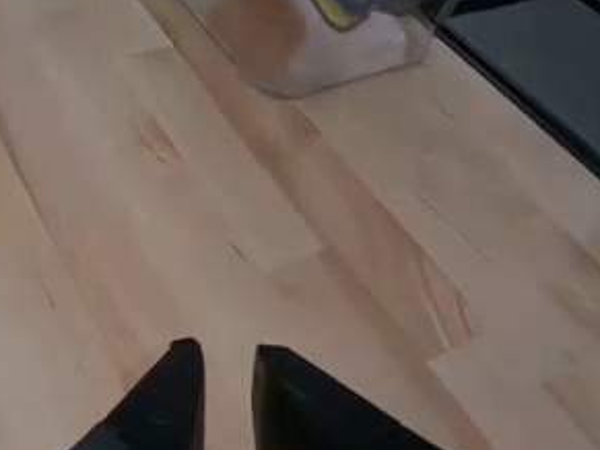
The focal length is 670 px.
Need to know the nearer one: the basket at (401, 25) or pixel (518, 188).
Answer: pixel (518, 188)
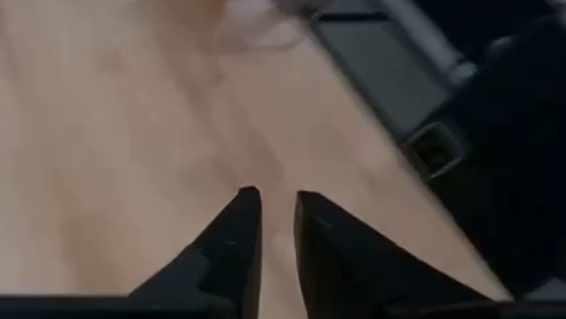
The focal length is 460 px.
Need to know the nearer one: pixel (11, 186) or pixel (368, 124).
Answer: pixel (11, 186)
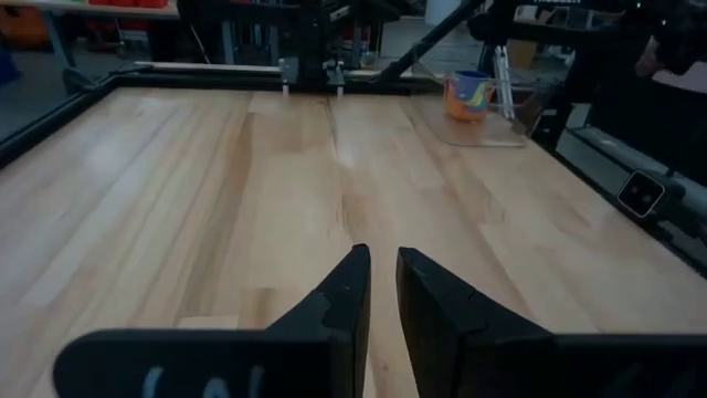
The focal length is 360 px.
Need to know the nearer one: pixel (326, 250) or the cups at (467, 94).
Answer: pixel (326, 250)
